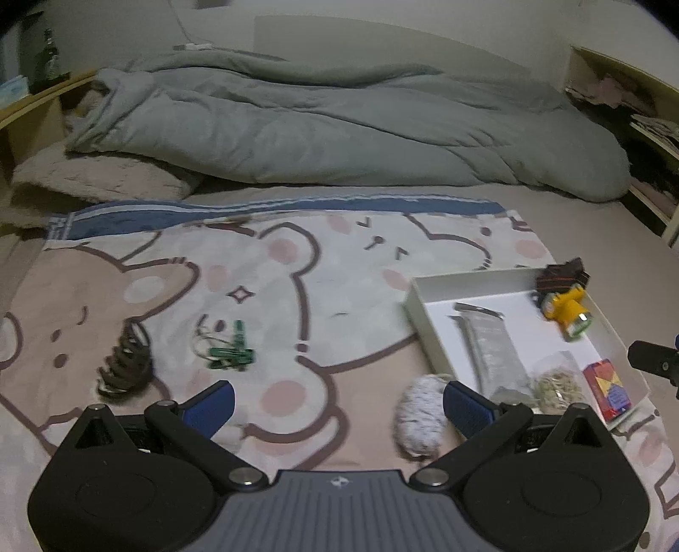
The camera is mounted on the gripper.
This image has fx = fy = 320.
Estimate depth: the surface at [356, 436]. Answer in centimetres. Round it.
=> 29 centimetres
What's the 3D distance the surface at [510, 368] to the surface at [207, 339] (centimetres)? Round it.
=> 36 centimetres
Under 5.2 centimetres from the camera, the surface at [594, 433]?
=> no
